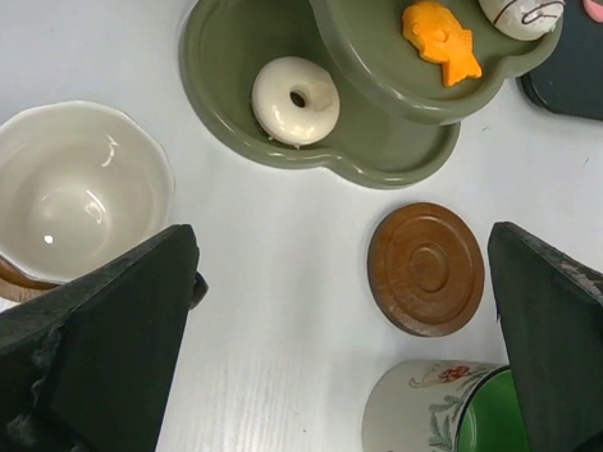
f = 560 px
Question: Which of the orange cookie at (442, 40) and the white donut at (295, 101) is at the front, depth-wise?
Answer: the orange cookie

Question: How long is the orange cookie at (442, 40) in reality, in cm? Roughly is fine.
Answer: about 6 cm

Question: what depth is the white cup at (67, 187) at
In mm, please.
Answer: about 338 mm

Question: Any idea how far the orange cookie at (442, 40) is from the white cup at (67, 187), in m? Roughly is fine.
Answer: about 0.25 m

